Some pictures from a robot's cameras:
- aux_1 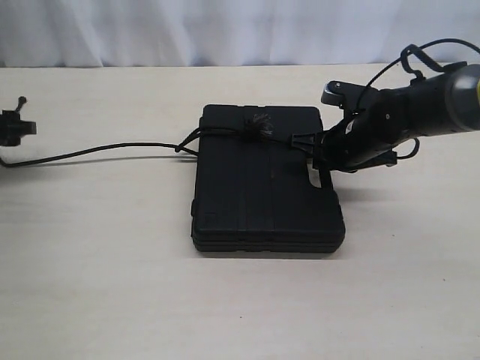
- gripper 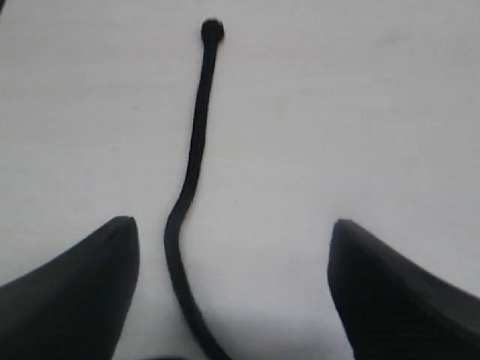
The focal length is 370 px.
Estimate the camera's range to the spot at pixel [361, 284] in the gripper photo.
9.5 cm

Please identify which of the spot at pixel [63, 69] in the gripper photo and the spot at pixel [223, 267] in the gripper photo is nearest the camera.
the spot at pixel [223, 267] in the gripper photo

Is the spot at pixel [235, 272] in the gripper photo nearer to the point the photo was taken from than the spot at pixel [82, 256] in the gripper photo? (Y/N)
N

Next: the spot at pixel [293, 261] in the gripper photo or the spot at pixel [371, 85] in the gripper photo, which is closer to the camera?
the spot at pixel [293, 261] in the gripper photo

